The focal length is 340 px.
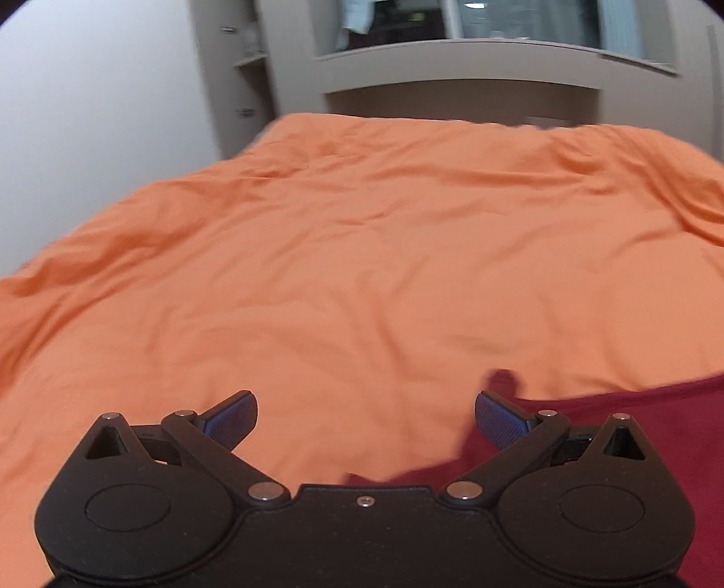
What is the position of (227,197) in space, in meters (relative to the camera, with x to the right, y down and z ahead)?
(-0.319, -0.262, 0.690)

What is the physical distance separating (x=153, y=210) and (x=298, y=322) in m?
0.46

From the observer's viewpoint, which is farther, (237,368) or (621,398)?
(237,368)

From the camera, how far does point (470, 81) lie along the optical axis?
4.329 feet

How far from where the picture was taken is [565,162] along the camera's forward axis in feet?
1.87

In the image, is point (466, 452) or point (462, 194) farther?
point (462, 194)

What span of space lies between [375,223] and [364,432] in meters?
0.39

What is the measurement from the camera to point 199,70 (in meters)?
1.29

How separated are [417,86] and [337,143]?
882 millimetres

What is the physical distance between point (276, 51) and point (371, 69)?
551 millimetres

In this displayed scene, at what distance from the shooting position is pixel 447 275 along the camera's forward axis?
39.8 cm

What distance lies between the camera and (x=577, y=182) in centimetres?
55.6

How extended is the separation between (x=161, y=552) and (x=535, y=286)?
15.66 inches

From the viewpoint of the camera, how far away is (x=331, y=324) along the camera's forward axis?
348mm

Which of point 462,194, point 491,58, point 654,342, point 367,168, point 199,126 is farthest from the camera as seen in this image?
point 199,126

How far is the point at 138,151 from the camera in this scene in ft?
3.76

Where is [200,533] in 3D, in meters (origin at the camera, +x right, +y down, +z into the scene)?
(-0.029, 0.038, 0.044)

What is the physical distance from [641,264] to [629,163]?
1.098ft

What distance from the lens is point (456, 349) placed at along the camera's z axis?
0.31 metres

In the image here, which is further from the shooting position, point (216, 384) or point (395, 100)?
point (395, 100)

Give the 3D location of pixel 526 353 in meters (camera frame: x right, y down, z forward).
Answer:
(0.146, 0.037, 0.286)

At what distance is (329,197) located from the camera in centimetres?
69.2

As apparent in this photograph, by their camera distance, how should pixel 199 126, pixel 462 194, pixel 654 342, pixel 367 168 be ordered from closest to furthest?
pixel 654 342 → pixel 462 194 → pixel 367 168 → pixel 199 126
